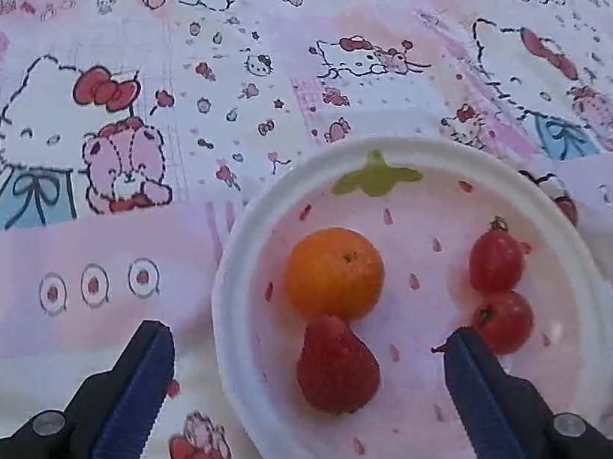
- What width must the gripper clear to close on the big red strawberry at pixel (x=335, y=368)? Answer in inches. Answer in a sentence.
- Width-wise, the big red strawberry at pixel (x=335, y=368) comes in at 1.3 in.
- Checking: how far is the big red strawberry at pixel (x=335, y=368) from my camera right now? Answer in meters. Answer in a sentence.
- The camera sees the big red strawberry at pixel (x=335, y=368) at a depth of 0.175 m.
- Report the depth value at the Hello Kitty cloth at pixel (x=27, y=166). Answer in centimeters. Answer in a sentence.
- Measured from the camera, the Hello Kitty cloth at pixel (x=27, y=166) is 20.8 cm away.
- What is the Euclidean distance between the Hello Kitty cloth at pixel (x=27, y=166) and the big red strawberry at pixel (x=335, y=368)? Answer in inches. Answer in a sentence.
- The distance from the Hello Kitty cloth at pixel (x=27, y=166) to the big red strawberry at pixel (x=335, y=368) is 7.2 in.
